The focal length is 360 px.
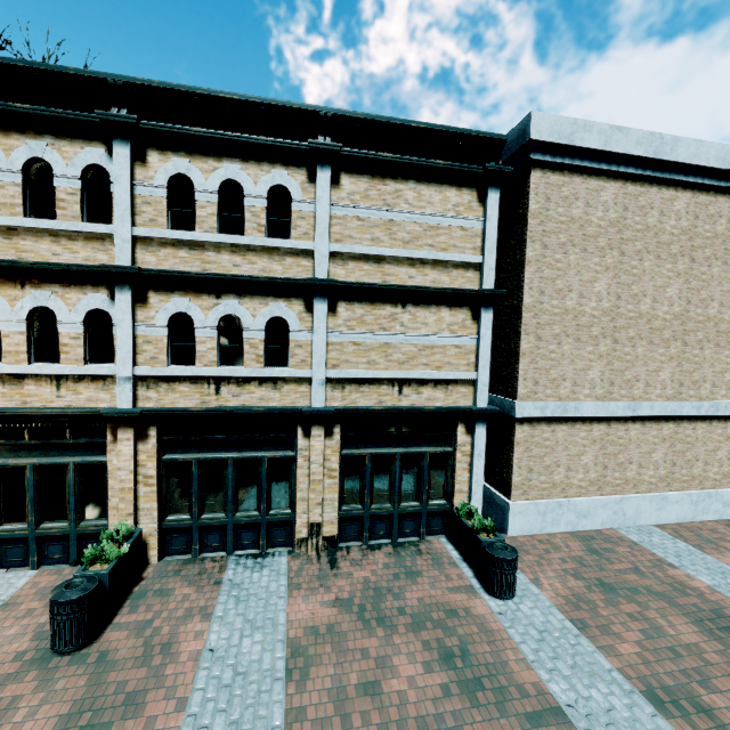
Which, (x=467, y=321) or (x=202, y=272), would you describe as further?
(x=467, y=321)

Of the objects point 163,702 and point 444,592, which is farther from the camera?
point 444,592

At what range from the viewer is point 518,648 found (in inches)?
236

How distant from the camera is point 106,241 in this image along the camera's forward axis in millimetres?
7281

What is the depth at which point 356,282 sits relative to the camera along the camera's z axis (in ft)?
26.6

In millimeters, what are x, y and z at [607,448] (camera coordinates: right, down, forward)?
(6646, 2299, 10008)

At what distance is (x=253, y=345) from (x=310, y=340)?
4.06 ft

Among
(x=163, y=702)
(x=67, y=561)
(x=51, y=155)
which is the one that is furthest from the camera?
(x=67, y=561)

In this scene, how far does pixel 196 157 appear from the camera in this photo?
7.49 meters

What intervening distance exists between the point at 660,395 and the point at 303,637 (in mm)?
10837

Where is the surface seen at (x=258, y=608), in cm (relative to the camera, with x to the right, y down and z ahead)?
(-194, 444, 665)

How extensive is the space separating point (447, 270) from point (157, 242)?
6.33 m

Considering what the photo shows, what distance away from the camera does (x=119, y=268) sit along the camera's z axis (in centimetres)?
706

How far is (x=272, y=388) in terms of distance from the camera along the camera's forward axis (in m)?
8.11

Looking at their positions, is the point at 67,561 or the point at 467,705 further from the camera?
the point at 67,561

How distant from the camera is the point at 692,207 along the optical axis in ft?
32.7

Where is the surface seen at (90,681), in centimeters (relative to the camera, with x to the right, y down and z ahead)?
(-390, 451, 520)

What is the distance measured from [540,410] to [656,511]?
16.1ft

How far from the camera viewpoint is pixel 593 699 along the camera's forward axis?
5.13 m

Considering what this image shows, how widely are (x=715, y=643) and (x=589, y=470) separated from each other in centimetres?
418

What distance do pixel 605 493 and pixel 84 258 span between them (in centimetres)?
1375

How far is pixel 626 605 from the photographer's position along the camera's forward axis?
23.2ft

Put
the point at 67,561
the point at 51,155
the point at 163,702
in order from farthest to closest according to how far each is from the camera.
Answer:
the point at 67,561, the point at 51,155, the point at 163,702
